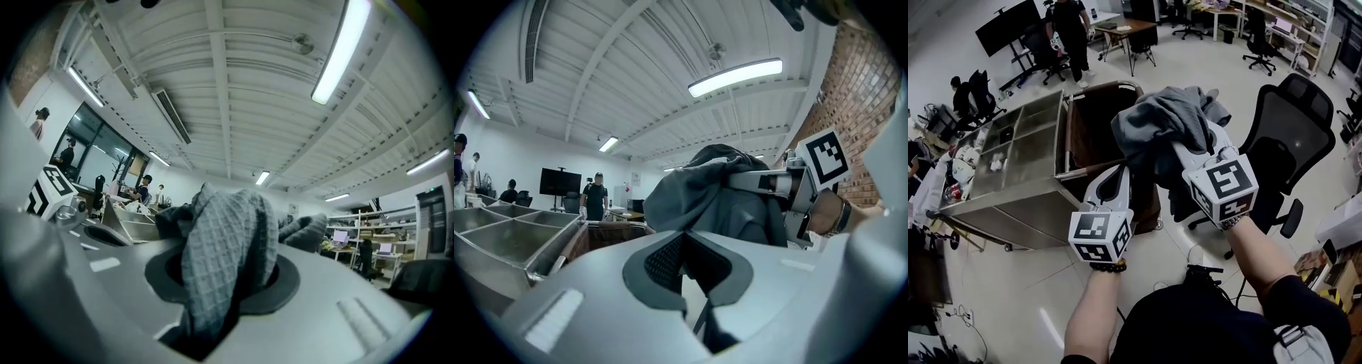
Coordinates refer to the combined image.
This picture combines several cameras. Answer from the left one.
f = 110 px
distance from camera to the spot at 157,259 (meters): 0.050
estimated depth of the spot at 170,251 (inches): 2.3
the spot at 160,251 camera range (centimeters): 5.7
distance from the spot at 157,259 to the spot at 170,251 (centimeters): 0.9
